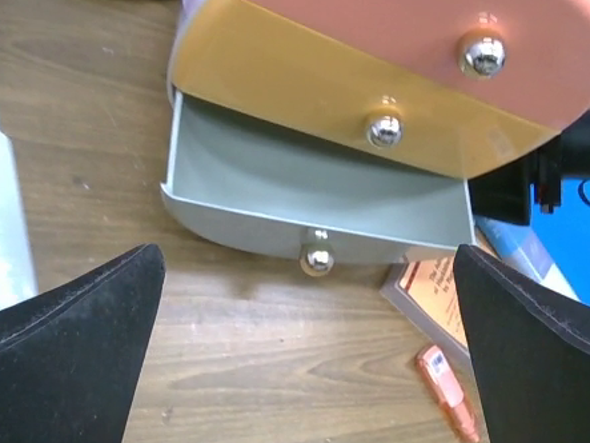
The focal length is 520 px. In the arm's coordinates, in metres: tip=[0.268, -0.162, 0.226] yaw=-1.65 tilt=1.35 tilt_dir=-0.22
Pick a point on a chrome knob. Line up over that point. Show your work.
Chrome knob: at (481, 58)
Spot straight below the gripper: (128, 351)
Gap right in the picture ≈ 0.086 m
Gap up in the picture ≈ 0.108 m
Picture right, in the arm's axes = (cos(yaw), sin(yaw)) = (cos(-1.65), sin(-1.65)) = (-0.079, -0.997)
Picture up, in the arm's axes = (-sin(yaw), cos(yaw)) = (0.997, -0.079)
Move = gap right × picture right + gap up × picture up = 0.086 × (-0.079, -0.997) + 0.108 × (0.997, -0.079) = (0.101, -0.094) m
New position = tip + move = (0.268, -0.162) + (0.101, -0.094) = (0.369, -0.256) m
Distance to move = √(0.101² + (-0.094)²) = 0.138 m
Lined up before the move (within 0.02 m)? 0.138 ≥ 0.02, so no
